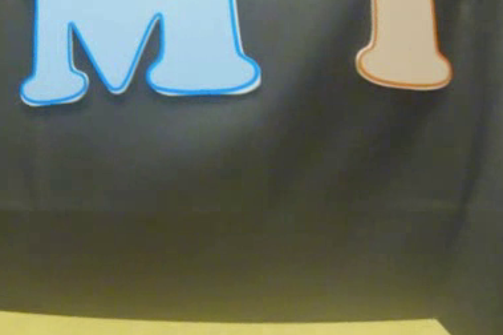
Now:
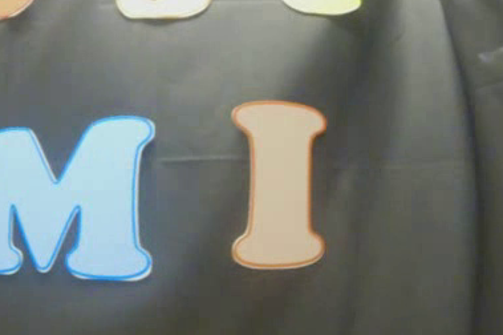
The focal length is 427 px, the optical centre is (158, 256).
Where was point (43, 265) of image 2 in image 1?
[116, 85]
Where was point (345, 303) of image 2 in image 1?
[476, 142]
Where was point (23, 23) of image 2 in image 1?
out of view
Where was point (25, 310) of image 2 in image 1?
[97, 145]
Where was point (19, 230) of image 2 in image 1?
[81, 50]
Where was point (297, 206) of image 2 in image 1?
[423, 24]
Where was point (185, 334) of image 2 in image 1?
[301, 167]
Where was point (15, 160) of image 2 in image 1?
out of view
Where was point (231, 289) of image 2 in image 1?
[351, 114]
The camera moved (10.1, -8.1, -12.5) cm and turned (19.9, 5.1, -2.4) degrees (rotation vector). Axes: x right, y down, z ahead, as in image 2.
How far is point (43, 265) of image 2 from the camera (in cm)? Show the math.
Match in image 1: (116, 85)
Lens distortion: too large to triangulate
Depth by eye ≈ 74.1 cm
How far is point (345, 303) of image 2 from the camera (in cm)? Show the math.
Match in image 1: (476, 142)
Lens distortion: too large to triangulate
Depth by eye ≈ 66.0 cm
